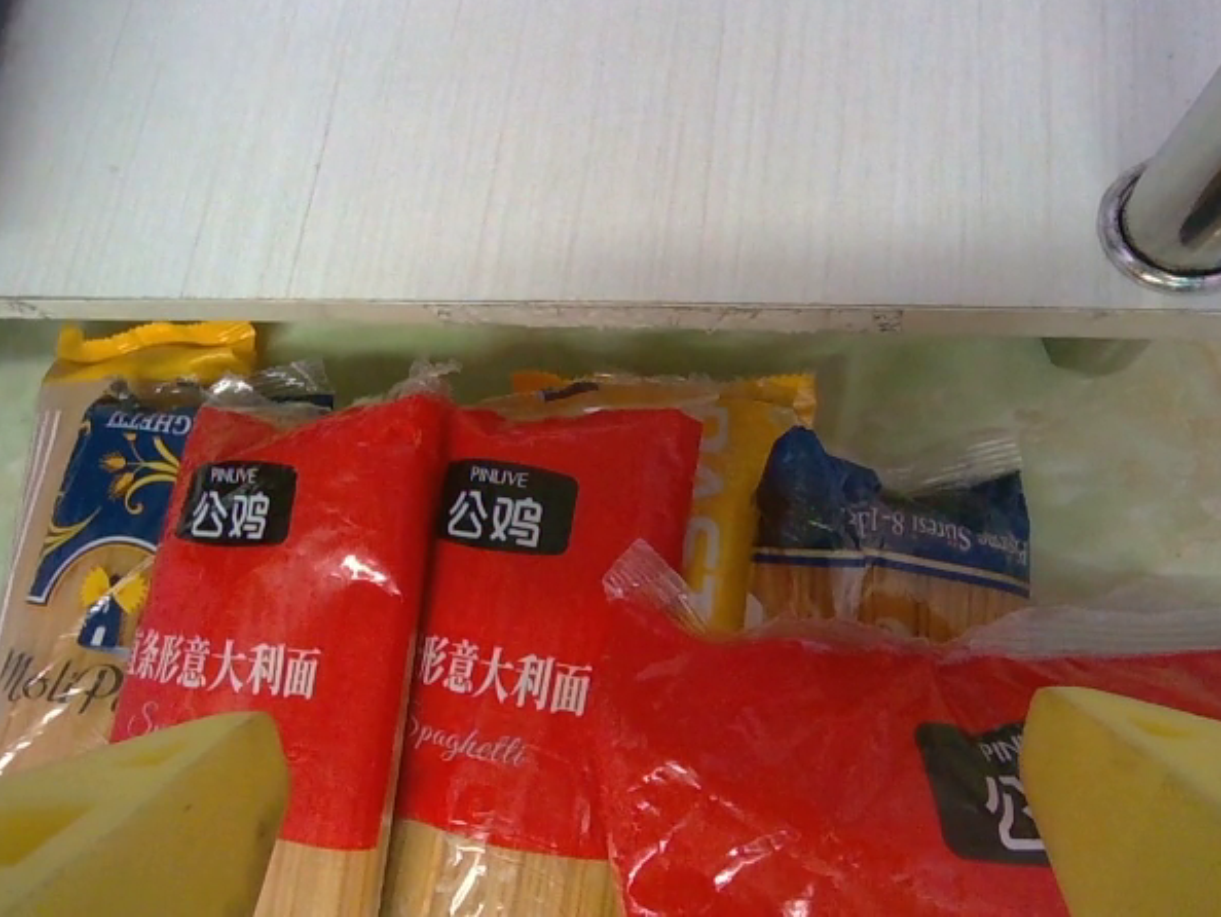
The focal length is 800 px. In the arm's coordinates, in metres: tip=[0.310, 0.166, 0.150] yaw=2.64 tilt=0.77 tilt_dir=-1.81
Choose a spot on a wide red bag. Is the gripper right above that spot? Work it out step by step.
Wide red bag: pixel (794, 732)
Going straight down, the gripper lands at: (726, 716)
Offset right in the image: about 0.012 m
Offset up in the image: about -0.004 m
Image right, in the arm's axes = (cos(yaw), sin(yaw)) = (cos(2.64), sin(2.64)) = (-0.877, 0.481)
Image up, in the arm's axes = (-sin(yaw), cos(yaw)) = (-0.481, -0.877)
Move = offset right * image right + offset up * image up = 0.012 * (-0.877, 0.481) + (-0.004) * (-0.481, -0.877) = (-0.009, 0.009) m
Goal = tip + move = (0.310, 0.166) + (-0.009, 0.009) = (0.301, 0.175) m
Length of the move = sqrt((-0.009)^2 + 0.009^2) = 0.013 m
Lined up (within 0.02 m)? 0.013 < 0.02, so yes
